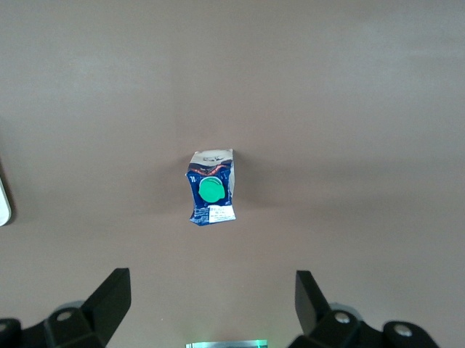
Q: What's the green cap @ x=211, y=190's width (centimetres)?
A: 3.3 centimetres
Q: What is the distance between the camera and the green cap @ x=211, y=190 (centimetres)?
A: 37.1 centimetres
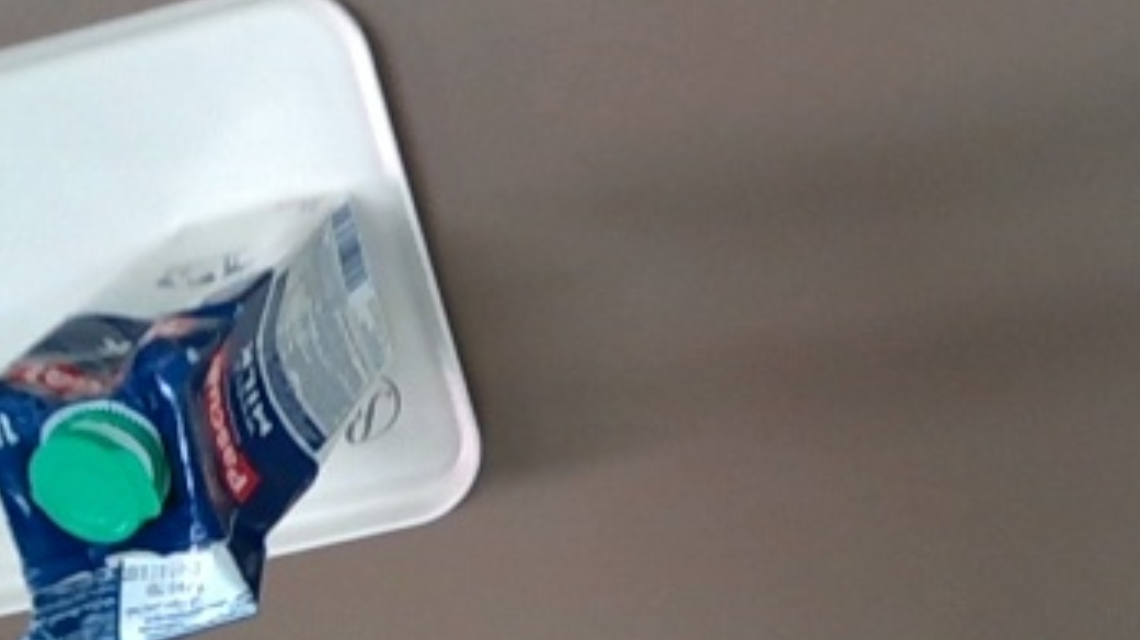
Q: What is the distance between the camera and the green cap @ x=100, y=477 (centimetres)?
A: 30.9 centimetres
